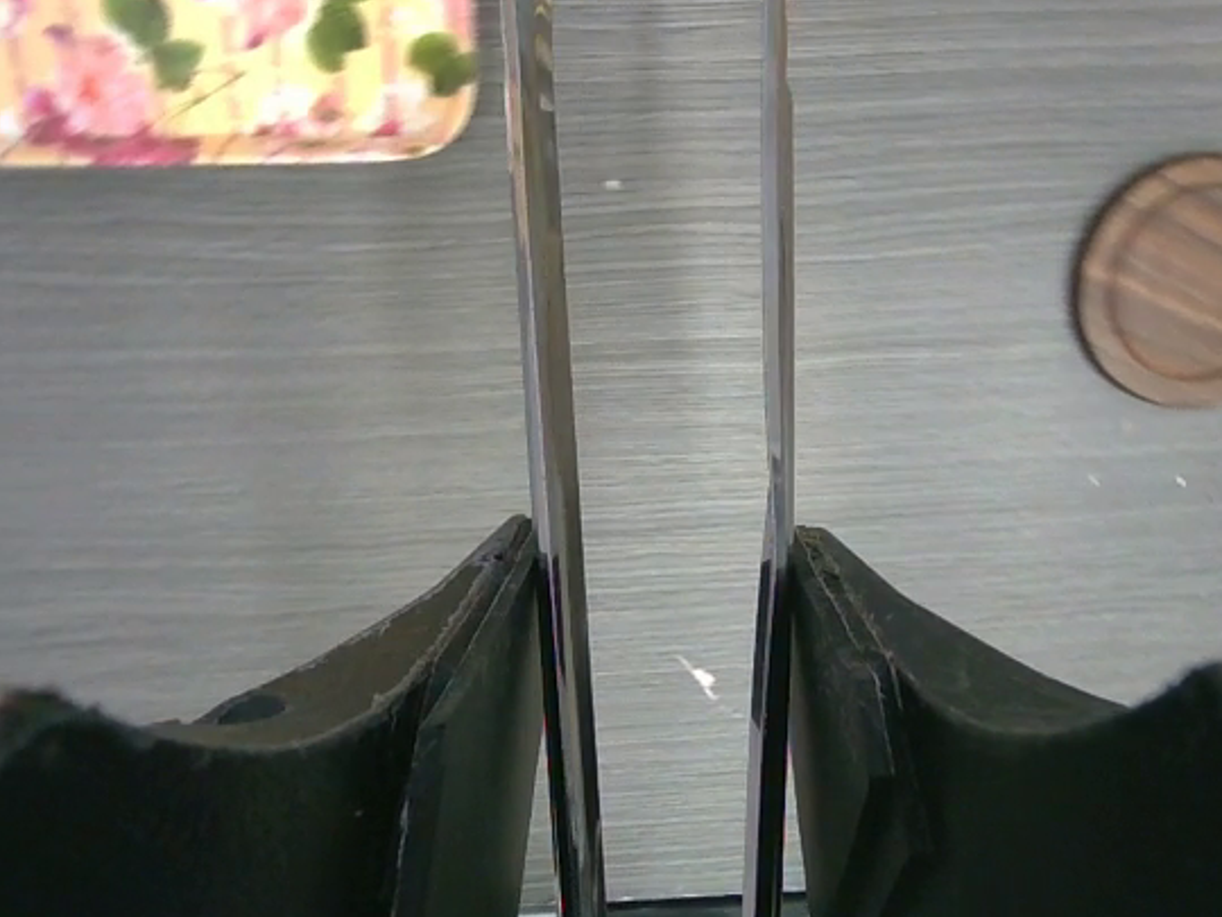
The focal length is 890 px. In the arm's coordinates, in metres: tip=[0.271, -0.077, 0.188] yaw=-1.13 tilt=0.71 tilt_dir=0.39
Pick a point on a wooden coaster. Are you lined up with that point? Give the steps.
Wooden coaster: at (1198, 288)
Where the gripper would land if lowered vertically: (653, 396)
Gap right in the picture ≈ 0.195 m
Gap up in the picture ≈ 0.038 m
Picture right, in the arm's axes = (cos(yaw), sin(yaw)) = (cos(-1.13), sin(-1.13)) = (0.427, -0.904)
Picture up, in the arm's axes = (-sin(yaw), cos(yaw)) = (0.904, 0.427)
Move = gap right × picture right + gap up × picture up = 0.195 × (0.427, -0.904) + 0.038 × (0.904, 0.427) = (0.118, -0.160) m
Goal = tip + move = (0.271, -0.077) + (0.118, -0.160) = (0.389, -0.237) m
Distance to move = √(0.118² + (-0.160)²) = 0.199 m
Lined up (within 0.02 m)? 0.199 ≥ 0.02, so no
